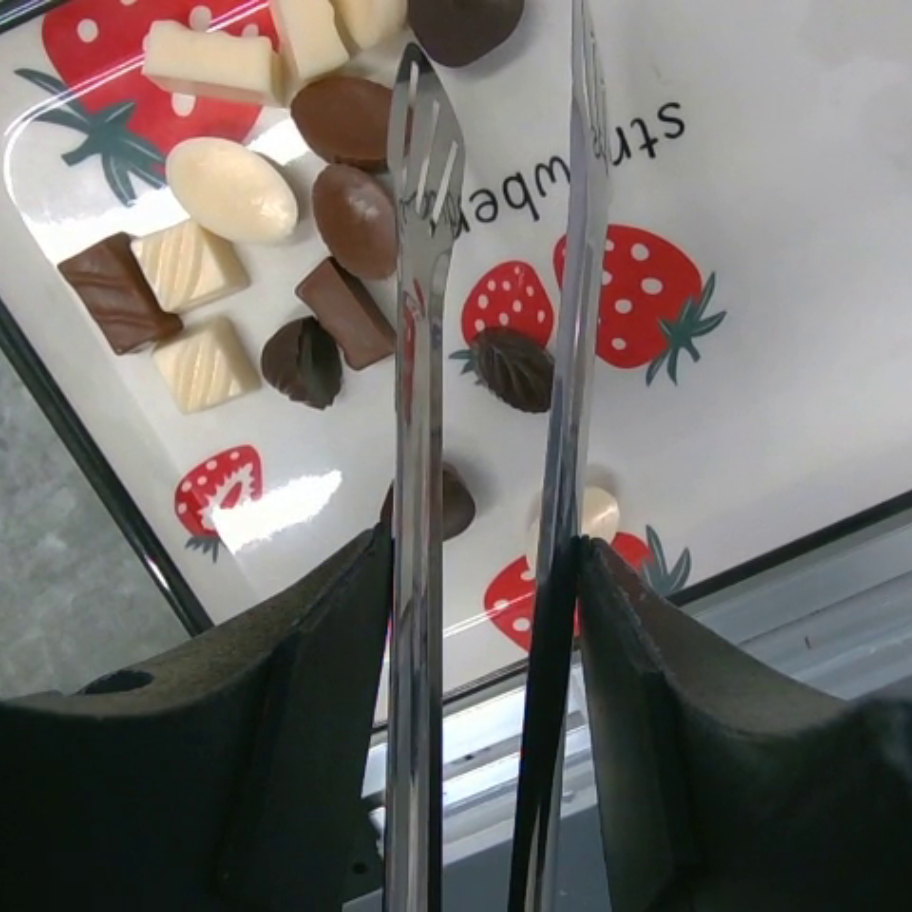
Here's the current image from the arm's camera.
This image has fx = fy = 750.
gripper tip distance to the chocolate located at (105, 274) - 164 mm.
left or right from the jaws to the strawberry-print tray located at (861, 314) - Right.
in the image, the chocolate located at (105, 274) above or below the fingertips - Above.
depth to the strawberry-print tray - 269 mm.
